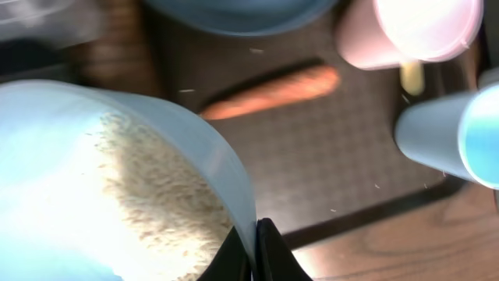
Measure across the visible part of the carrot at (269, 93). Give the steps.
Physical size ≈ 2.2 cm
Edges: (266, 83), (273, 107)
Apparent size = √((273 − 266)² + (107 − 83)²) = 25 px
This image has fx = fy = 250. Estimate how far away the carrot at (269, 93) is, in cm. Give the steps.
Distance from the camera = focal length × physical size / apparent size = 250 × 2.2 / 25 = 22.0 cm
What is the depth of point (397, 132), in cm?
25.8
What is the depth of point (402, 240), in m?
0.277
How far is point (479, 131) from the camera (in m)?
0.225
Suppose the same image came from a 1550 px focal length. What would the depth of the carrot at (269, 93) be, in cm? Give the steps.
Distance from the camera = focal length × physical size / apparent size = 1550 × 2.2 / 25 = 136.4 cm
